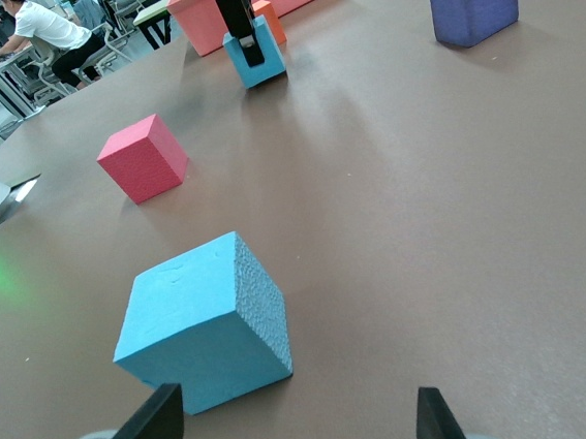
I'm curious how wide the blue block at (205, 324) is. Tell me briefly. -> 3.6 in or so.
